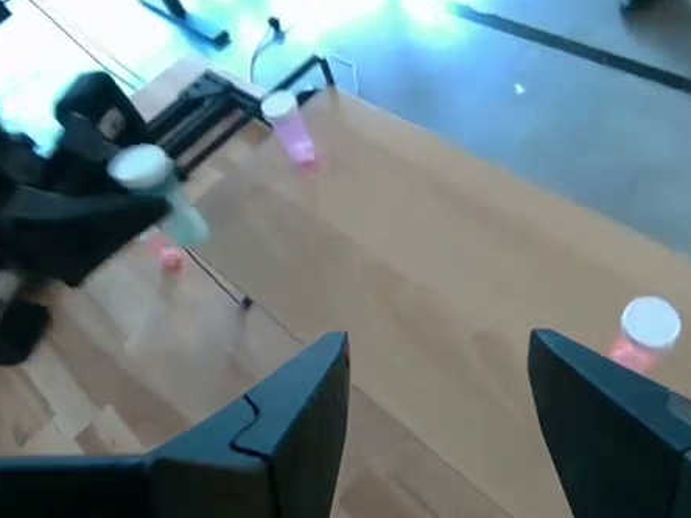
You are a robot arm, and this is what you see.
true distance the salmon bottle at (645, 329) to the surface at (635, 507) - 0.197 metres.
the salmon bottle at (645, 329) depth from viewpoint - 0.231 metres.
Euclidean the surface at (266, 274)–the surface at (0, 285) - 0.159 metres.
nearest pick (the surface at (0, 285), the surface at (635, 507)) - The surface at (635, 507).
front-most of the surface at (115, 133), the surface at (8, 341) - The surface at (8, 341).
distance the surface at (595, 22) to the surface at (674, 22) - 0.278 metres.
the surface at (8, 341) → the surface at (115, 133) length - 0.144 metres.
